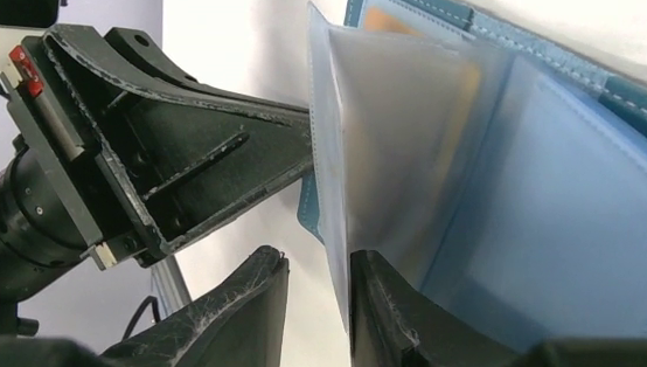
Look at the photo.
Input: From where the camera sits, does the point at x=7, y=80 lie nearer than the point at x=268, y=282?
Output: No.
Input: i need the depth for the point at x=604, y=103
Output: Roughly 10.2 centimetres.
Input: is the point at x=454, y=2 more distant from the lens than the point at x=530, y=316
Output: Yes.
